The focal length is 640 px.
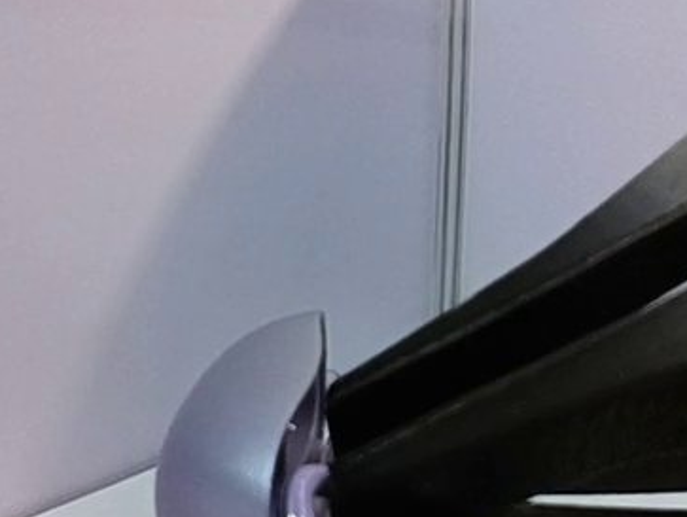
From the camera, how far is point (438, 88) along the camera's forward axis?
3.069 ft

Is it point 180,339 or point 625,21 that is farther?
point 625,21

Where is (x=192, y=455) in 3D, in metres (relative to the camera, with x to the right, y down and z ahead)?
(-0.018, 0.023, 0.074)

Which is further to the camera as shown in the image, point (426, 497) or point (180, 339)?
point (180, 339)

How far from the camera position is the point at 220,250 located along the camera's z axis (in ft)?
2.309

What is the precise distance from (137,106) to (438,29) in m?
0.495

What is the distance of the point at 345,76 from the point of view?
0.796m

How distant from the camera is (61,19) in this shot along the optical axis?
0.525 metres

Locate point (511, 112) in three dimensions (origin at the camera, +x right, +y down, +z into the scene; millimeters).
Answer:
(242, -216, 907)

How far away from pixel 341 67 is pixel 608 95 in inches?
13.91

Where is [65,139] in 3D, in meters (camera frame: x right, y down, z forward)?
(-0.256, -0.112, 0.552)

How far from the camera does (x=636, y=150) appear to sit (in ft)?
2.557

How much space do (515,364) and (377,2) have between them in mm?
819

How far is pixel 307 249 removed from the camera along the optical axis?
0.802m

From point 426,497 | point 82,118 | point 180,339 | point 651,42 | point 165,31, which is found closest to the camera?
point 426,497

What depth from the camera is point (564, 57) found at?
0.829m

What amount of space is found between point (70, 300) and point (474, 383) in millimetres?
578

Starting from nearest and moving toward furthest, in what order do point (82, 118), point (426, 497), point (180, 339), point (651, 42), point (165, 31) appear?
point (426, 497) → point (82, 118) → point (165, 31) → point (180, 339) → point (651, 42)

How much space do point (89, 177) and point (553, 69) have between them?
62.2 centimetres

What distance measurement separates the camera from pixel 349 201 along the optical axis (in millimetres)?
842

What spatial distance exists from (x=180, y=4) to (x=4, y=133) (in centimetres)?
21.9

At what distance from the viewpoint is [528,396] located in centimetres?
5.9

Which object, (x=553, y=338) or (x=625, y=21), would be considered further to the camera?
(x=625, y=21)
